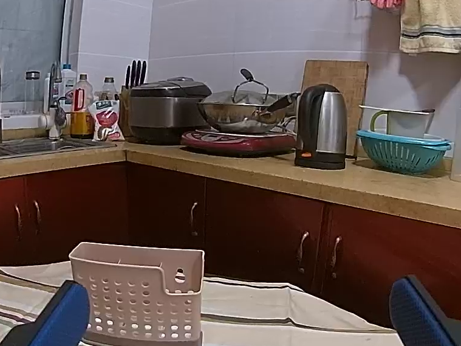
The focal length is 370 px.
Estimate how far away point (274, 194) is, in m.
0.900
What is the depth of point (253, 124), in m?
1.196
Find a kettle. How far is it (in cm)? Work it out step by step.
Pixel: (322, 113)
Endpoints: (296, 125), (347, 127)
Size in pixels = sqrt((347 - 296)^2 + (127 - 125)^2) = 51 px
True size: about 14.3 cm
Depth = focal length * true size / size in pixels = 370 * 14.3 / 51 = 103.7 cm
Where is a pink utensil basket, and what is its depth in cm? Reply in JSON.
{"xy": [143, 291], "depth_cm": 47.2}
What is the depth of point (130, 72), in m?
1.512
